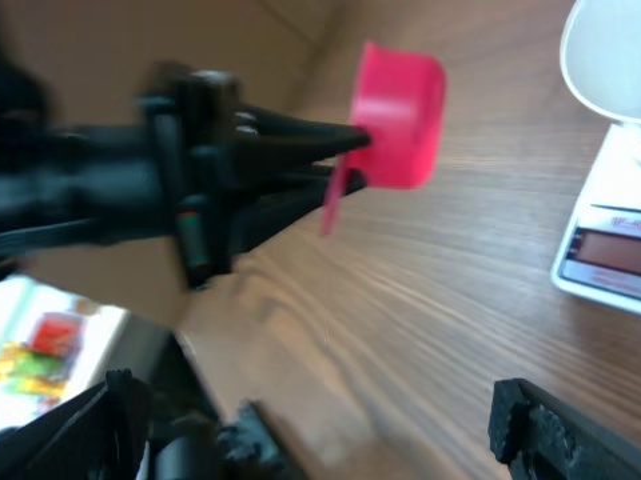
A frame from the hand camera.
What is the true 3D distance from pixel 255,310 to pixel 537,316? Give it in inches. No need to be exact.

17 in

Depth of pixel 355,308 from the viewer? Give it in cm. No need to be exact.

48 cm

